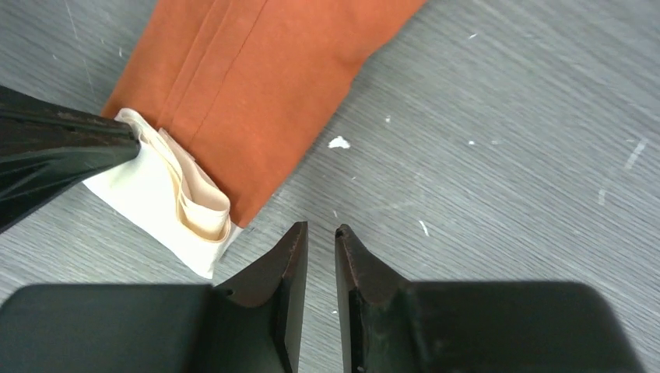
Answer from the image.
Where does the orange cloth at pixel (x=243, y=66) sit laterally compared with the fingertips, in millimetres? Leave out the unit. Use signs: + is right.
-35
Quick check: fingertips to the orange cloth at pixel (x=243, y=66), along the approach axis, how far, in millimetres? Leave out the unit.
61
